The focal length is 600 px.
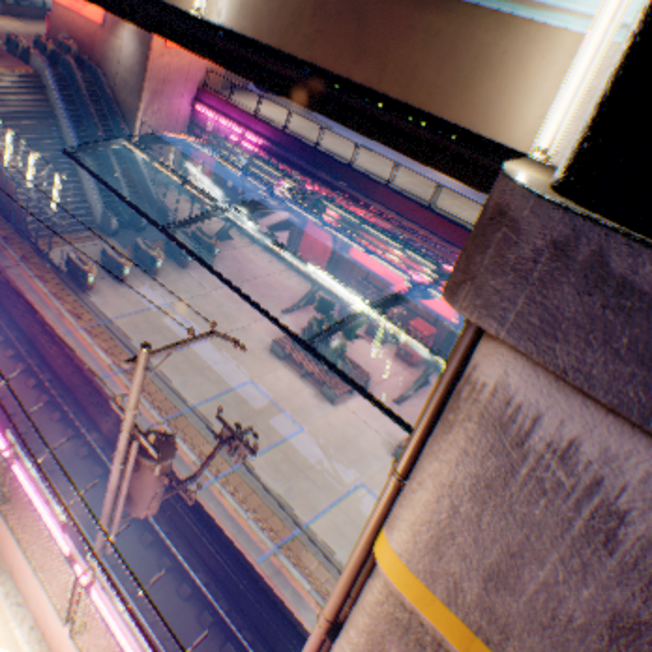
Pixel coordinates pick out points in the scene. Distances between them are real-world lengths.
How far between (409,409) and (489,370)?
903 inches

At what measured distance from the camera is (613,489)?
18.0 feet

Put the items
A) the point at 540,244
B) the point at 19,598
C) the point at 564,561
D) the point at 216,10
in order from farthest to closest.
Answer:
the point at 19,598, the point at 216,10, the point at 564,561, the point at 540,244

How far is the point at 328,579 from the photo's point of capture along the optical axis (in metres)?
20.2

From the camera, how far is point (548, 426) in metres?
5.64

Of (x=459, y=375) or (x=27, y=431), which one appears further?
(x=27, y=431)

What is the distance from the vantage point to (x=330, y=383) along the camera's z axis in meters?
27.0

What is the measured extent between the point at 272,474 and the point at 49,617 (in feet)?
43.3

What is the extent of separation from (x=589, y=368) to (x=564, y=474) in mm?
1019

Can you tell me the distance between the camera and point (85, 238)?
101 feet

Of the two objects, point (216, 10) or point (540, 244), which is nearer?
point (540, 244)

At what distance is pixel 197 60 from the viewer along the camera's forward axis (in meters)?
35.2

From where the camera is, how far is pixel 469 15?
5662 mm

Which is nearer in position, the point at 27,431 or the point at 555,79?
the point at 555,79

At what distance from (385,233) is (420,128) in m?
16.9

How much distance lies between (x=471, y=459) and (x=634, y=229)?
101 inches

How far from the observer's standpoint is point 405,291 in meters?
21.5

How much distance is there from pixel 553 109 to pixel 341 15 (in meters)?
2.59

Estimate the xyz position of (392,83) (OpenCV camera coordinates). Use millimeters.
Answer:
(721, -2648, 6326)

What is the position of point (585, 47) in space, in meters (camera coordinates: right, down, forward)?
(2.19, -2.40, 5.16)

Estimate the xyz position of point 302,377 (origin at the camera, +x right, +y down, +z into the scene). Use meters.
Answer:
(-1.19, 2.07, 27.66)

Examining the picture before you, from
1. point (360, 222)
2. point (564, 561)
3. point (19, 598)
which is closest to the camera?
point (564, 561)

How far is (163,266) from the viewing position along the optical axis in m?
31.1
